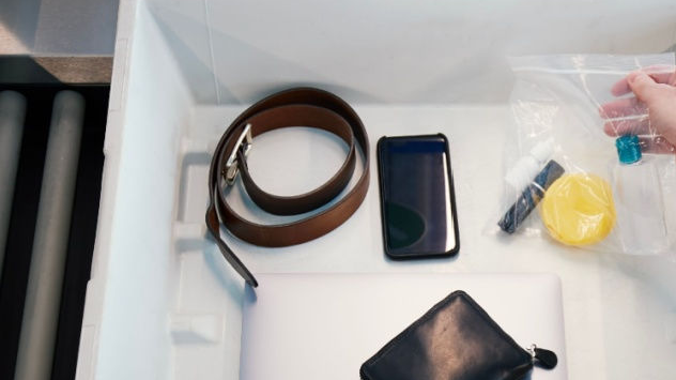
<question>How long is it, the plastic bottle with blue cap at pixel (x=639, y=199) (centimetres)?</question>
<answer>12.7 cm</answer>
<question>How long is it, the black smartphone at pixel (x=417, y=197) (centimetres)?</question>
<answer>12.8 cm</answer>
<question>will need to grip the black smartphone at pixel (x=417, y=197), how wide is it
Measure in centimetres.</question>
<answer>7.7 cm</answer>
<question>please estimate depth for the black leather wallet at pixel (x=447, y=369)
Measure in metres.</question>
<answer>1.280 m</answer>
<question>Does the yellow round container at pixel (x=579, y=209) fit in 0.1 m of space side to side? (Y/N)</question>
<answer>Y</answer>
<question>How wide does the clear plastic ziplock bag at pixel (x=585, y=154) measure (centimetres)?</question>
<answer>21.0 cm</answer>
